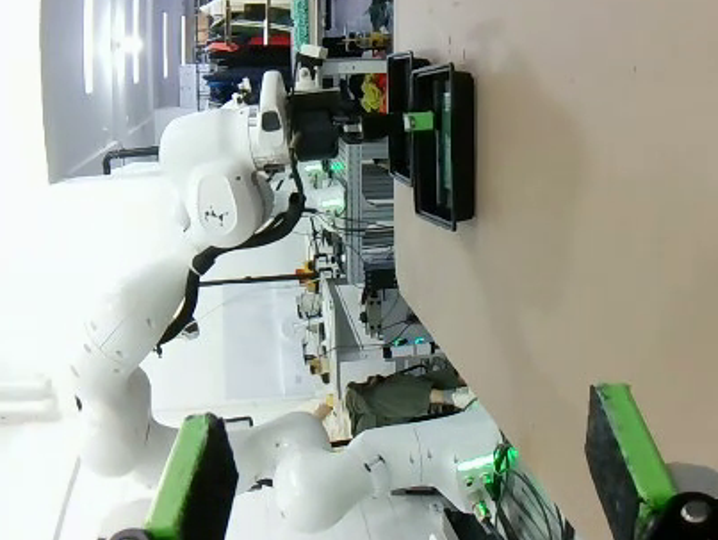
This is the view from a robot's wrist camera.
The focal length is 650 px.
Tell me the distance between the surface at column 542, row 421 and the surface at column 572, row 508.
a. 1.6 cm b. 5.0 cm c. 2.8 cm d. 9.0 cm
d.
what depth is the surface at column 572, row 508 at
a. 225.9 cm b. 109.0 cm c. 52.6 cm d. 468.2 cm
c.
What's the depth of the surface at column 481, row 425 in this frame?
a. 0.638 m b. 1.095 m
b.
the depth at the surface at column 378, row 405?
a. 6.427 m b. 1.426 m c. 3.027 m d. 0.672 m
c.
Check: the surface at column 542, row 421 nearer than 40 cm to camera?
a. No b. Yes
a.
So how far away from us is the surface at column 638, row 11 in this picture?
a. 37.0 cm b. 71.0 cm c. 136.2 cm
a.
